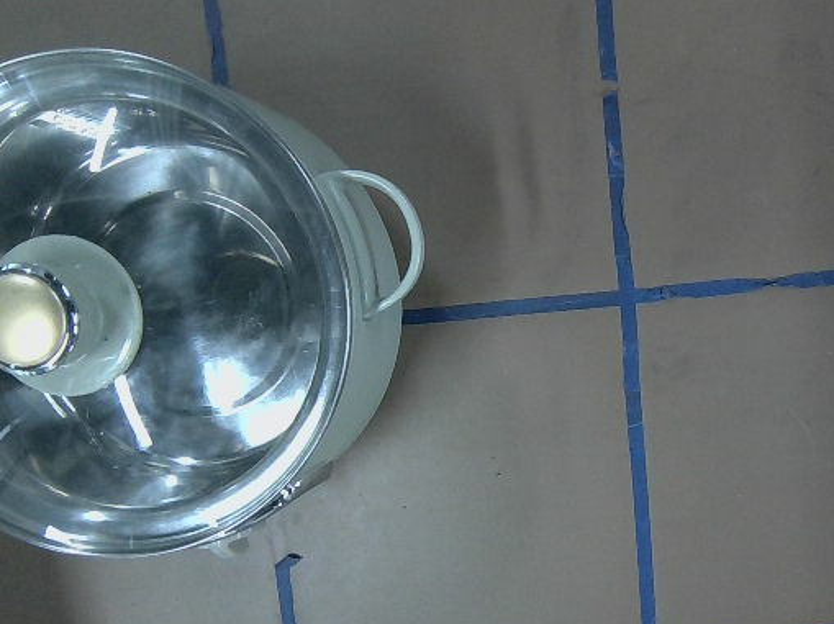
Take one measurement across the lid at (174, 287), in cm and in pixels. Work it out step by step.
Actual size ≈ 23.1 cm
Opposite edges: (174, 67), (174, 547)
Apparent size = 547 - 67 = 480 px
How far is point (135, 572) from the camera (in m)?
0.522
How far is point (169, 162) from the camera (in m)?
0.432
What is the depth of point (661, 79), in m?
0.472
